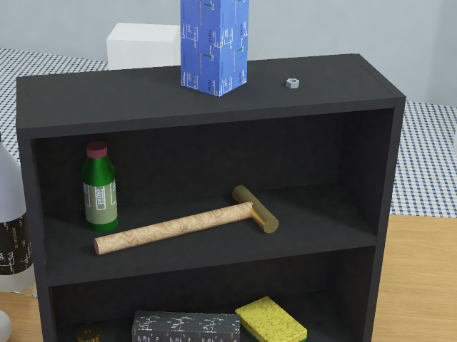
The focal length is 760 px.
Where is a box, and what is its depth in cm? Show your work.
Position in the image: (185, 327)
Opposite edges: (132, 326), (239, 326)
Apparent size = 239 - 132 = 107 px
Actual size ≈ 17.8 cm
Depth = focal length * actual size / apparent size = 760 * 17.8 / 107 = 126.4 cm
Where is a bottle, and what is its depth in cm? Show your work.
Position in the image: (99, 189)
Opposite edges: (96, 142), (102, 231)
Apparent size = sqrt((102 - 96)^2 + (231 - 142)^2) = 89 px
Actual size ≈ 14.1 cm
Depth = focal length * actual size / apparent size = 760 * 14.1 / 89 = 120.4 cm
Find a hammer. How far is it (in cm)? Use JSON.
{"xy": [192, 224], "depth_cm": 115.9}
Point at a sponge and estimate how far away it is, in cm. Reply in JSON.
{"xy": [270, 323], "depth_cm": 131.0}
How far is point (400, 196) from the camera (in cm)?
326.2
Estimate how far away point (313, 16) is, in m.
4.089
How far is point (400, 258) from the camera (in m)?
1.553
